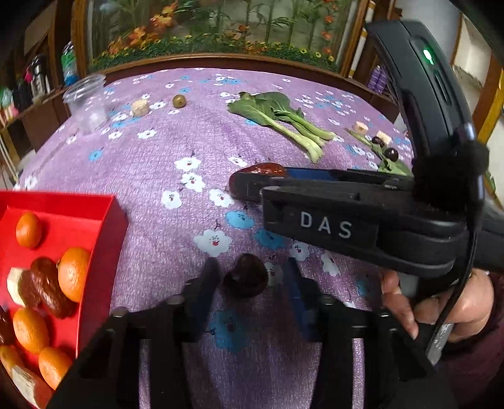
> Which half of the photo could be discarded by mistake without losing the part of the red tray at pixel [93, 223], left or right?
Right
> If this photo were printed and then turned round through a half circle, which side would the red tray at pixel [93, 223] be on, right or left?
Right
